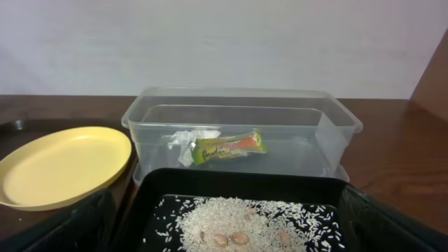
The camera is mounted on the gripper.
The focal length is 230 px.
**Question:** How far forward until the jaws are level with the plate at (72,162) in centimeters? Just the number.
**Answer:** 23.6

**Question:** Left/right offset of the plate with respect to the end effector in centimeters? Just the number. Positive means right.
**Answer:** -24.6

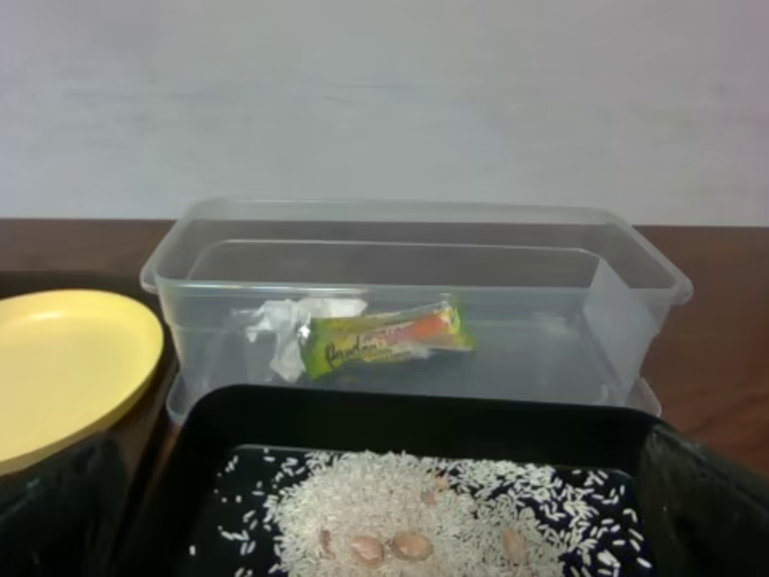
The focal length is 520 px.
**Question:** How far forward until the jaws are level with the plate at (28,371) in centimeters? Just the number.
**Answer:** 23.6

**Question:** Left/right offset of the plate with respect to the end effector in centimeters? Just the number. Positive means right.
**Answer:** -24.6

